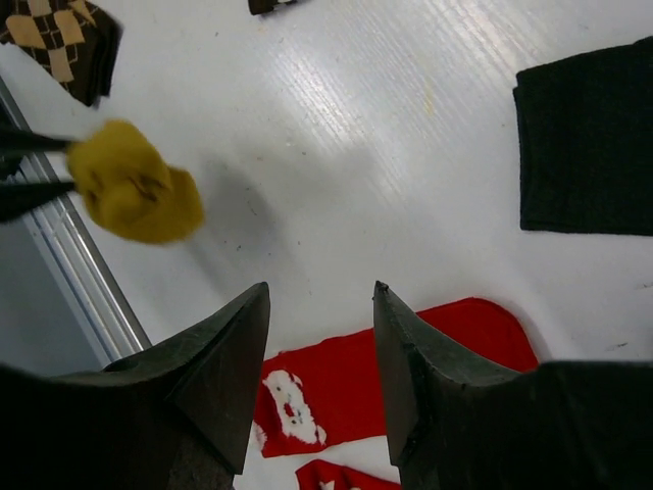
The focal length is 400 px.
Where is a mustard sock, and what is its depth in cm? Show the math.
Pixel: (144, 199)
Edges: (101, 225), (161, 156)
Apparent span = sqrt((161 - 101)^2 + (225 - 156)^2) = 91 px
True span: about 5.2 cm
Distance = focal length * true span / apparent span = 400 * 5.2 / 91 = 22.9 cm
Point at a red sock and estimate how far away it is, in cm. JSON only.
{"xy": [320, 475], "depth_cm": 33.4}
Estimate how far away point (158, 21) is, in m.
0.344
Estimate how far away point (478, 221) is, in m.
0.240
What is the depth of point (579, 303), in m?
0.220
